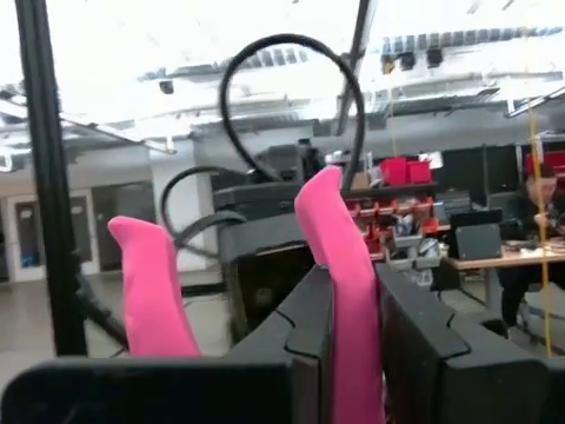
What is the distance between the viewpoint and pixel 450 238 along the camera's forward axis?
7.069 ft

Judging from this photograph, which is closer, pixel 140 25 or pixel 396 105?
pixel 140 25

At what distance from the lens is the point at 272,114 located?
4.430 meters

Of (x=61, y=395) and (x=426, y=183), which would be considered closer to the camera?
(x=61, y=395)

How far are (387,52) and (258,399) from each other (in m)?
4.424

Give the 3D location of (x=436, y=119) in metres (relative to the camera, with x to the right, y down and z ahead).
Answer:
(1.868, -1.123, 4.444)

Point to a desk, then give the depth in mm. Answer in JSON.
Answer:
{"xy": [549, 247], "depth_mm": 2071}

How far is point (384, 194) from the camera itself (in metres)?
2.182

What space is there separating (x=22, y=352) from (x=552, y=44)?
6154 millimetres

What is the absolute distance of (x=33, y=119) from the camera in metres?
0.515

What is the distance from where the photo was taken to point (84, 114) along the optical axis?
15.077 ft

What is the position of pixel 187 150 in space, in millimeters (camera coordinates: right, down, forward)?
(-1208, -800, 5017)

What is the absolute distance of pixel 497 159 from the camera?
427.3cm

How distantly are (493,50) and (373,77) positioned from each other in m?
1.358

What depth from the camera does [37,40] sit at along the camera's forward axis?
19.46 inches

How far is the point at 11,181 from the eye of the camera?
4.926m

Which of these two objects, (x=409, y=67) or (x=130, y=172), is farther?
(x=130, y=172)

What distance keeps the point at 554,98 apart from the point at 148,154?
5.068m
